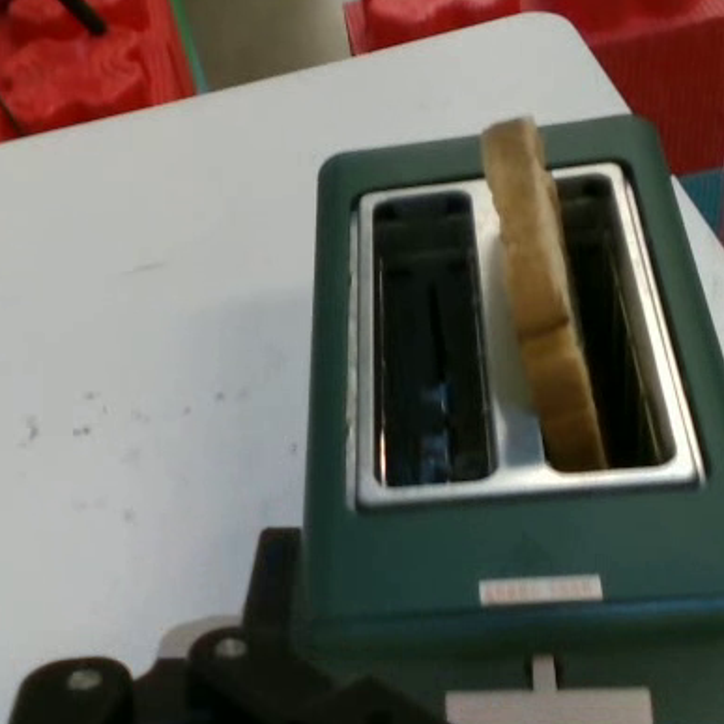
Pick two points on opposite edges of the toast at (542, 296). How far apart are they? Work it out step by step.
Physical size: about 1.6 cm
Edges: (510, 303), (568, 292)
Size in the image = sqrt((568 - 510)^2 + (303 - 292)^2) = 59 px
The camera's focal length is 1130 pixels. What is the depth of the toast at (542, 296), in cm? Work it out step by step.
Distance = focal length * physical size / size in the image = 1130 * 1.6 / 59 = 30.6 cm
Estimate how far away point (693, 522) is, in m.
0.29
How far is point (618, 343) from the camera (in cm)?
38.0
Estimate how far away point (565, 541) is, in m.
0.29
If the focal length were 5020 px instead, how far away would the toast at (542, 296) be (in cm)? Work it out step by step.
Distance = focal length * physical size / size in the image = 5020 * 1.6 / 59 = 136.1 cm
